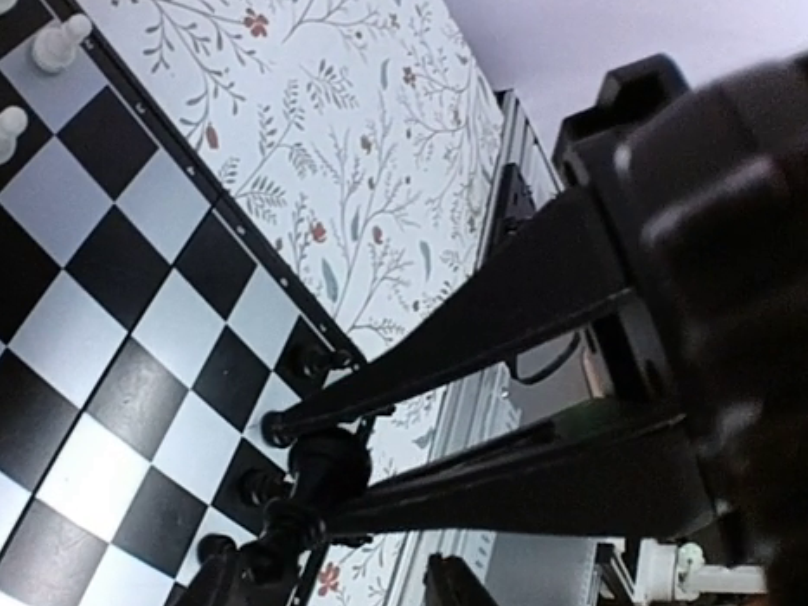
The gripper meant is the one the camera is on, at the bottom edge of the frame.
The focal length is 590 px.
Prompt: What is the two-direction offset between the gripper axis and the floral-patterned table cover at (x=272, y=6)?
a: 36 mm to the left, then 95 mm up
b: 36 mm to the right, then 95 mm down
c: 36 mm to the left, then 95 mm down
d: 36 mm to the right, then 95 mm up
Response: a

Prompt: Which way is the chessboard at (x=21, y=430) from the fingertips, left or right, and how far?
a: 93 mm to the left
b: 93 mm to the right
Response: a

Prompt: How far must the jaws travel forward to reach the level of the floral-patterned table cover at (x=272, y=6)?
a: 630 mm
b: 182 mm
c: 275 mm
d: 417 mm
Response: c

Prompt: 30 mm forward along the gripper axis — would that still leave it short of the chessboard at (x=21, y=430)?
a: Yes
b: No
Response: a

